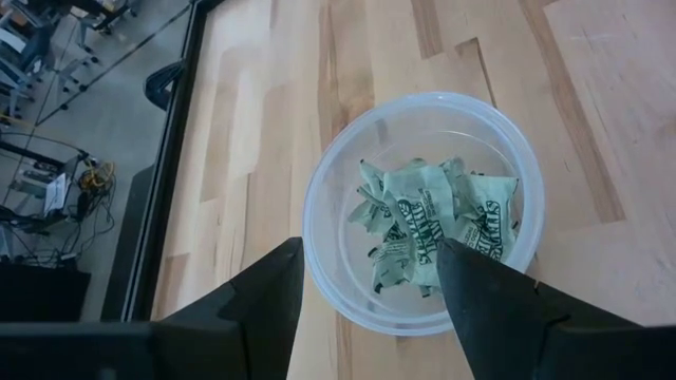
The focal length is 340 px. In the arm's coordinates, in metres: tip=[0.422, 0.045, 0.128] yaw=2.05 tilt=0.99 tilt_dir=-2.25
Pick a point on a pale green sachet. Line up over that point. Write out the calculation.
Pale green sachet: pixel (484, 232)
Going straight down, the gripper lands at: (466, 312)
Offset right in the picture ≈ 0.026 m
Offset up in the picture ≈ 0.022 m
Picture right, in the arm's axes = (cos(yaw), sin(yaw)) = (cos(2.05), sin(2.05)) = (-0.461, 0.887)
Picture up, in the arm's axes = (-sin(yaw), cos(yaw)) = (-0.887, -0.461)
Move = offset right * picture right + offset up * picture up = 0.026 * (-0.461, 0.887) + 0.022 * (-0.887, -0.461) = (-0.032, 0.013) m
Goal = tip + move = (0.422, 0.045) + (-0.032, 0.013) = (0.390, 0.058) m
Length of the move = sqrt((-0.032)^2 + 0.013^2) = 0.035 m
Lined up to begin with (within 0.02 m)? 0.035 >= 0.02, so no
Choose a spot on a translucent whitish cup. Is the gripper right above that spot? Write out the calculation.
Translucent whitish cup: pixel (435, 126)
Going straight down, the gripper lands at: (466, 312)
Offset right in the picture ≈ 0.018 m (as if seen from straight overhead; perspective puts the point's pixel left of the landing spot)
Offset up in the picture ≈ 0.072 m
Picture right, in the arm's axes = (cos(yaw), sin(yaw)) = (cos(2.05), sin(2.05)) = (-0.461, 0.887)
Picture up, in the arm's axes = (-sin(yaw), cos(yaw)) = (-0.887, -0.461)
Move = offset right * picture right + offset up * picture up = 0.018 * (-0.461, 0.887) + 0.072 * (-0.887, -0.461) = (-0.072, -0.017) m
Goal = tip + move = (0.422, 0.045) + (-0.072, -0.017) = (0.350, 0.028) m
Length of the move = sqrt((-0.072)^2 + (-0.017)^2) = 0.074 m
Lined up (within 0.02 m)? 0.074 >= 0.02, so no
